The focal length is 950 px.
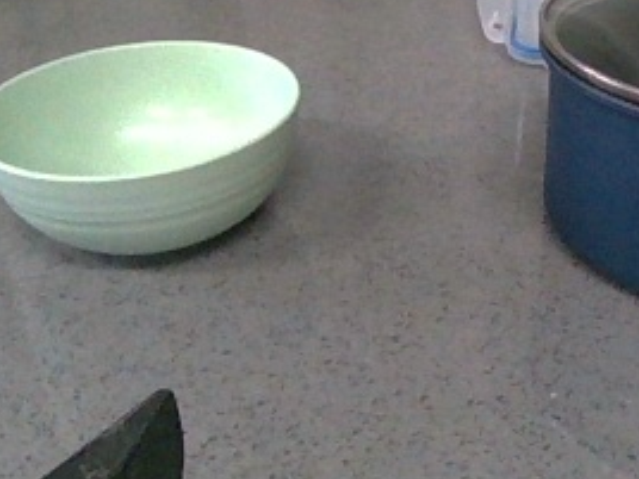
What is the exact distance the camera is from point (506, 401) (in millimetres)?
325

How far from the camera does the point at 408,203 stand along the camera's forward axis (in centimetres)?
44.1

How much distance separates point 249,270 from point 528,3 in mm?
268

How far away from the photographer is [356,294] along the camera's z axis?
1.263ft

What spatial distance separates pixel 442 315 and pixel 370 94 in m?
0.214

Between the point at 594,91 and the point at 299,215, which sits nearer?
the point at 594,91

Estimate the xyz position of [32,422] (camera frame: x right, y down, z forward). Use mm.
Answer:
(-95, 62, 341)

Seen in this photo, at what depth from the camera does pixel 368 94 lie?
54.9 centimetres

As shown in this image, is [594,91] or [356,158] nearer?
[594,91]

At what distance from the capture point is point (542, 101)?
524 millimetres

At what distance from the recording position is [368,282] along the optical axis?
15.38 inches

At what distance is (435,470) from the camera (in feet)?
0.992

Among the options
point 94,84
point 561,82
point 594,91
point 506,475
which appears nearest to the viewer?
point 506,475

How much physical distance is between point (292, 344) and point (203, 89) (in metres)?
0.163

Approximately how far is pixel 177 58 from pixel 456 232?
0.529 ft

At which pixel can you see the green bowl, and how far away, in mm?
(134, 144), 475 mm

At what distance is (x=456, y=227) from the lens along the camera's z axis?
420mm

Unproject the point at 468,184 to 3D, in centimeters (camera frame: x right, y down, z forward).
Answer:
(7.2, -2.6, 45.2)
